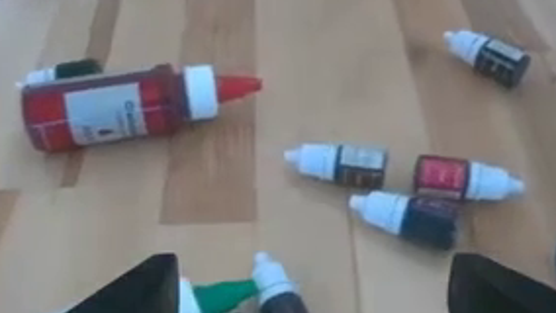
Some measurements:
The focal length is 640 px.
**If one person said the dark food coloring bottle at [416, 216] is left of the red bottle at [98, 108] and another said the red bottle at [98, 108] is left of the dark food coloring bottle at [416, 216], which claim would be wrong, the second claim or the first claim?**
The first claim.

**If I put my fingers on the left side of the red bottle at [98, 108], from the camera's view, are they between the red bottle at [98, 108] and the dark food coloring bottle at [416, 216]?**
No.

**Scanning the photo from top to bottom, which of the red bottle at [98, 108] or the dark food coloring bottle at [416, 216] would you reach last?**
The dark food coloring bottle.

